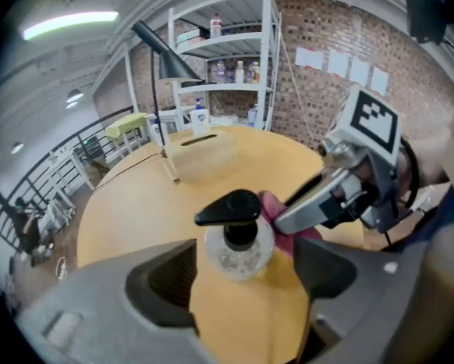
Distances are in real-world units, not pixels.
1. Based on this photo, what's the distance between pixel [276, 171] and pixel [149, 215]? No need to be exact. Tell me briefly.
Looks like 0.40 metres.
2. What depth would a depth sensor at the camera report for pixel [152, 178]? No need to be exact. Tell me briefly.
Around 0.39 metres.
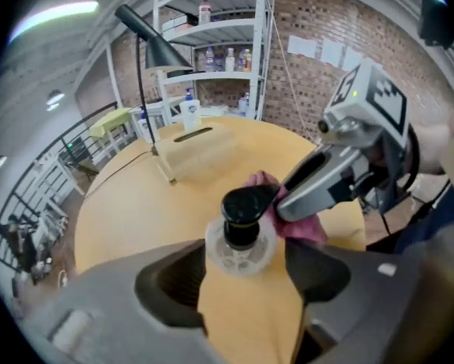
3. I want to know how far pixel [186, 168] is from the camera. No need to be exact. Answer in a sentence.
The camera is 0.32 metres from pixel [186, 168].
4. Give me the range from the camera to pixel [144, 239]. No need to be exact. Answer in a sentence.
It's 0.22 metres away.
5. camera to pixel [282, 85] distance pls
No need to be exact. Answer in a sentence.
It's roughly 0.96 metres from the lens.
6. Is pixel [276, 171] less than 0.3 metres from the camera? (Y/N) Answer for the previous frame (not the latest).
N
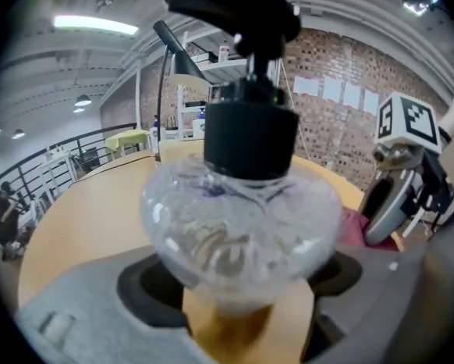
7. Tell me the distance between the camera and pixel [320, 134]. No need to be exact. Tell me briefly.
Around 1.05 metres.
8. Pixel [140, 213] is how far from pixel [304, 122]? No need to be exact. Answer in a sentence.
That's roughly 1.56 metres.
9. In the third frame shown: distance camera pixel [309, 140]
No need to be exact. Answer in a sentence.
That's 1.14 metres.
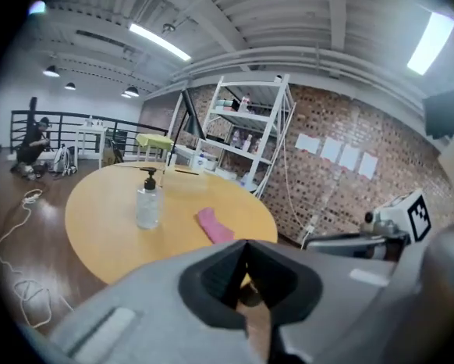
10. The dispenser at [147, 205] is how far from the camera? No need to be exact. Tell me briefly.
About 0.26 metres from the camera.
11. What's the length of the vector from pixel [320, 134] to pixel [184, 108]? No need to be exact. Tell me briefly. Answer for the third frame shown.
Straight line: 1.54 metres.
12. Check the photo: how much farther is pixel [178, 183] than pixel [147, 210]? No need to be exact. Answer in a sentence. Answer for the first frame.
It's 0.07 metres deeper.
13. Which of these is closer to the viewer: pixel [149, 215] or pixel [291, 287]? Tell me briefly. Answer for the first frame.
Closer: pixel [291, 287]
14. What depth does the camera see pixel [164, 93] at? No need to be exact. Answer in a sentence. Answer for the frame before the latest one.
I'd estimate 1.81 metres.
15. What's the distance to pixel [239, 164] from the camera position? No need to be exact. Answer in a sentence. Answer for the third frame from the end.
It's roughly 0.36 metres from the lens.
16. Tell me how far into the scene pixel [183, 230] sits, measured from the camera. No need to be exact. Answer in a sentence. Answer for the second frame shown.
I'd say 0.23 metres.
